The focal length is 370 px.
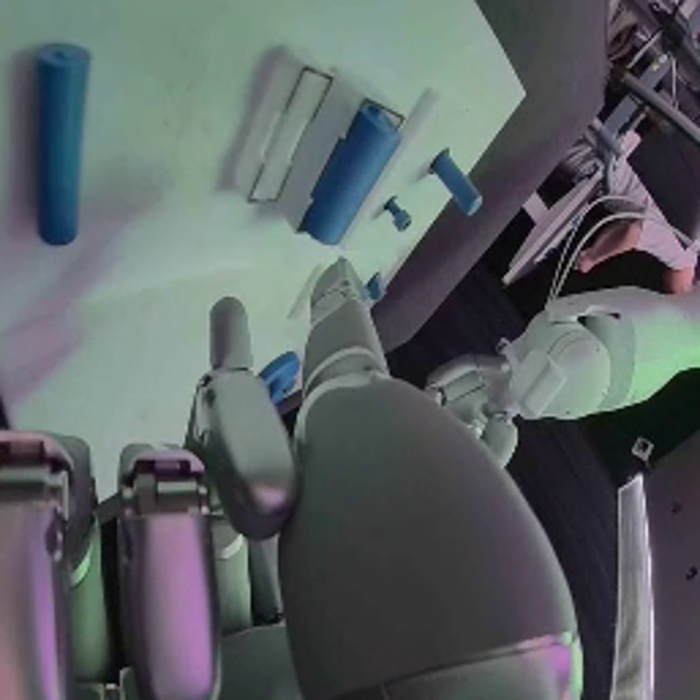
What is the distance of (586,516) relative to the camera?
1900 millimetres

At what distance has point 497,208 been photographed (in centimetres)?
54.3

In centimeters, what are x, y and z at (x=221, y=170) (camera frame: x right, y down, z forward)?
(-5.4, -6.4, 14.7)

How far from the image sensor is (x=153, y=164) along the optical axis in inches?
4.68

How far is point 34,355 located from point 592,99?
0.692 m

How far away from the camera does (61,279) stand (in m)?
0.116

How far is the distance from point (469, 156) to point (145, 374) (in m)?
0.305

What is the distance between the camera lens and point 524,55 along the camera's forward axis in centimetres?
25.4

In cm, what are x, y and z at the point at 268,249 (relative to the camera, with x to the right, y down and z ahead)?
(-4.8, -4.9, 21.4)

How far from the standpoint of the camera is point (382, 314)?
53.7 centimetres

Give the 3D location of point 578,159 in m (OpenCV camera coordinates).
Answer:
(0.970, -0.660, 1.342)

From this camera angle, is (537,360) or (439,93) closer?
(439,93)

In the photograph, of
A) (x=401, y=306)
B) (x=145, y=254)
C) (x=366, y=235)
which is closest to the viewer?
(x=145, y=254)

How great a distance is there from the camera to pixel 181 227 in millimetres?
152

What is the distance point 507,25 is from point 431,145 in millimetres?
90

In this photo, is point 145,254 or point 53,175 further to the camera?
point 145,254

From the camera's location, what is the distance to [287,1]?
111 mm

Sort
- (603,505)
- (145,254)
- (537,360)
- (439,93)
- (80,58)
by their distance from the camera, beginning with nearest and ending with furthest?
(80,58), (145,254), (439,93), (537,360), (603,505)

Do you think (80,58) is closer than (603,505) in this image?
Yes

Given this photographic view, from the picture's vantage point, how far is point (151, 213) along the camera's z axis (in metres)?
0.133

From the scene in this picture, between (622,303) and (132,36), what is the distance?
46.0 cm

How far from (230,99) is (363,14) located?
0.215ft
